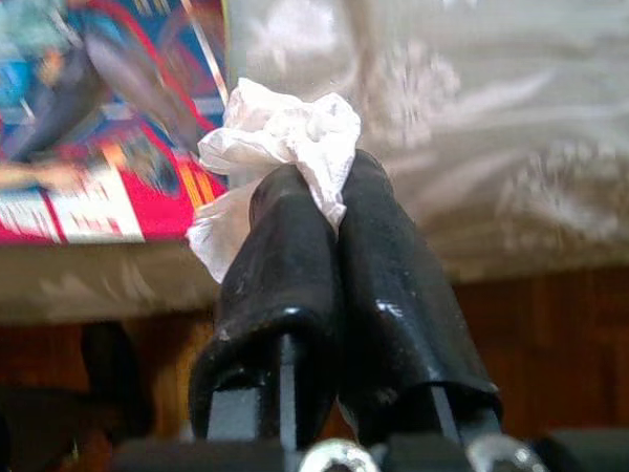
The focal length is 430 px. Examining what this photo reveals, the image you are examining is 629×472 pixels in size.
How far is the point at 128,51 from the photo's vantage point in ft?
0.759

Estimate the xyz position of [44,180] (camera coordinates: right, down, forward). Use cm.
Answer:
(-15.1, -3.1, 23.5)

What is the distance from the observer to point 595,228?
278mm

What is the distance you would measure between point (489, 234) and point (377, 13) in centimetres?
15.4

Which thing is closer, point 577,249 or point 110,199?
point 110,199

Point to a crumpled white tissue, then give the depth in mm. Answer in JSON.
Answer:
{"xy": [278, 141], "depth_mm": 92}

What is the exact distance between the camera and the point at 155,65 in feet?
0.759

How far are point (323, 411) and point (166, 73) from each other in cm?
21.5

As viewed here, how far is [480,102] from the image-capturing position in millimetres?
247

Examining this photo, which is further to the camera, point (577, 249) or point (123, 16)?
point (577, 249)

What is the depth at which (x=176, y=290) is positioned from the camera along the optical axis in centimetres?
28.0

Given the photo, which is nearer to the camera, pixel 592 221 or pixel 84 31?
pixel 84 31

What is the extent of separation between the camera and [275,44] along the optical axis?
247mm

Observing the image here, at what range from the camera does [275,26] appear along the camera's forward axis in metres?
0.247

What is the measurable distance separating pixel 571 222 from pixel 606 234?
0.028 metres

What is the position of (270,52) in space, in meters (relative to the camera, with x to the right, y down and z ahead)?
(-0.026, -0.107, 0.247)

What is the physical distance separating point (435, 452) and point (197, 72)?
0.745 ft

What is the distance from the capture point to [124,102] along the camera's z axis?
23.3cm
